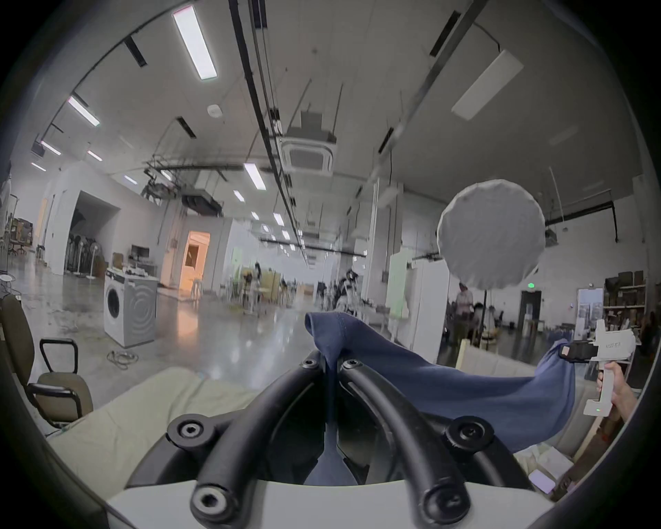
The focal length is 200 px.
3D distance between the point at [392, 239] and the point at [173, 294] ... 24 ft
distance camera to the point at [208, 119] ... 13 ft
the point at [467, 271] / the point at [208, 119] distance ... 23 ft
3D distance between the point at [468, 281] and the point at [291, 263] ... 23 ft
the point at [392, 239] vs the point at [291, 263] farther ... the point at [291, 263]
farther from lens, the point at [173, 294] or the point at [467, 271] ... the point at [173, 294]
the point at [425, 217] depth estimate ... 24 ft
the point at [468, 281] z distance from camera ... 4 ft
